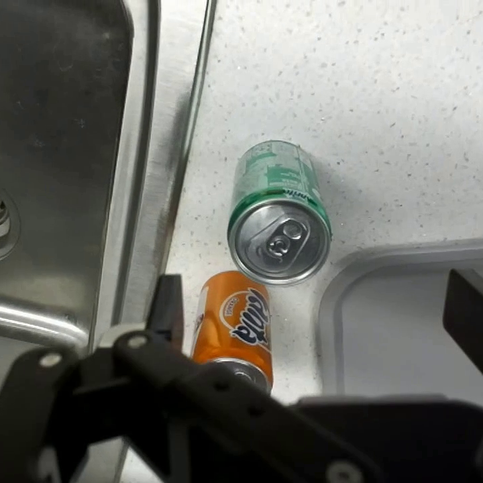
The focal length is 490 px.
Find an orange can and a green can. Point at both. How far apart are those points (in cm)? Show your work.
Orange can: at (231, 324), depth ≈ 32.7 cm
Green can: at (279, 227), depth ≈ 25.8 cm
Gap in the image plane ≈ 6.8 cm
Depth gap = 32.7 − 25.8 = 6.9 cm
Straight-line distance = √(gap in the image plane² + depth gap²) = √(6.8² + 6.9²) = 9.7 cm
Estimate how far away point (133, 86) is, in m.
0.333
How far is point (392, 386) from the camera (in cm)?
43.5
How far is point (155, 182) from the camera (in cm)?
35.9
